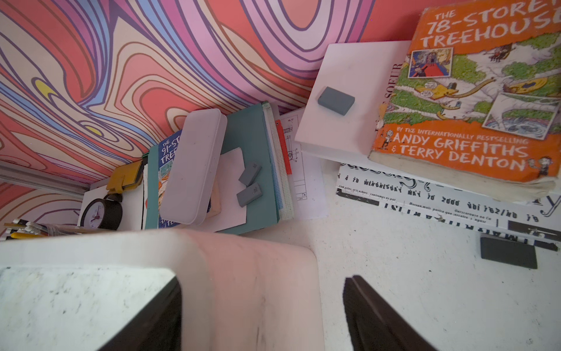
- How far are the surface at (x=181, y=206) and the surface at (x=141, y=215) from each other?
- 21.3 cm
- In this picture, how far from the camera is the surface at (x=141, y=215)?
- 47.7 cm
- Verify: the surface at (x=273, y=220) has smaller depth from the camera than the surface at (x=73, y=101). (Y/N)
- Y
- Check if the surface at (x=181, y=206) is closer to camera than the surface at (x=430, y=257). (Y/N)
- N
- What is the distance between the camera and the surface at (x=233, y=109)?
- 42.8 cm
- Could you estimate how far the surface at (x=396, y=244) is from the camera?
- 28.4 cm
